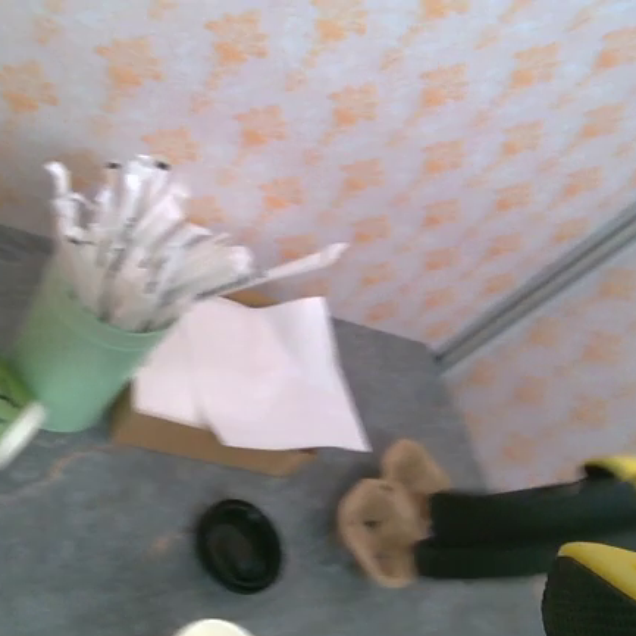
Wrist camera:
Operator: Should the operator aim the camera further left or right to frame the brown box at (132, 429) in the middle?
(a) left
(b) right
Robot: (a) left
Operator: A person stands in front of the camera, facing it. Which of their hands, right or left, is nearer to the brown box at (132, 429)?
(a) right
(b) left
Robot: (a) right
